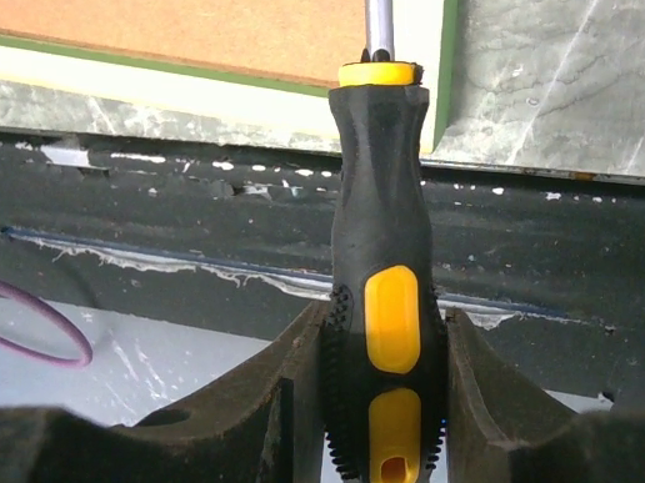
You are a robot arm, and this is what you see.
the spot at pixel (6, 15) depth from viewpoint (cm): 23.6
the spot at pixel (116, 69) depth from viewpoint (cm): 21.9
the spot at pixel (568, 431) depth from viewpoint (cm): 3.1
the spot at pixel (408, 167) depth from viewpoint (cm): 11.2
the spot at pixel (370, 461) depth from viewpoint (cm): 11.9
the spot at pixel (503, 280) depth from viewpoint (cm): 22.6
